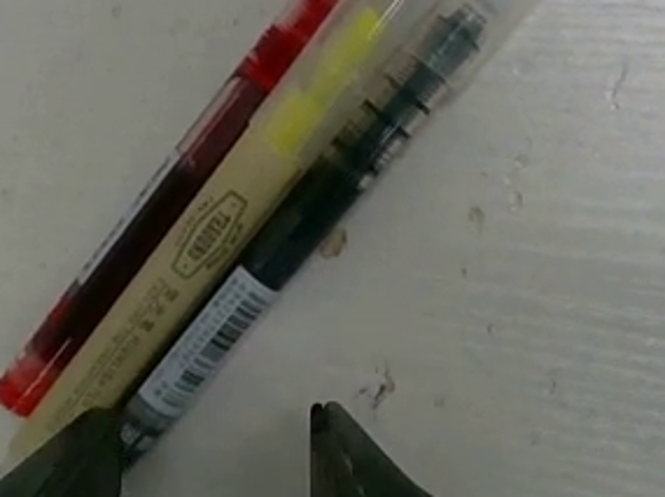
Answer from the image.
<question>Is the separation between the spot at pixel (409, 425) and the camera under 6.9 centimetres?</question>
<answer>No.</answer>
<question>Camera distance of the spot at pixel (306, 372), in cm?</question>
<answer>The camera is 16.2 centimetres from the spot at pixel (306, 372).</answer>
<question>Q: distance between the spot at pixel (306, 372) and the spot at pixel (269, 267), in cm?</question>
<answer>Just about 2.0 centimetres.</answer>
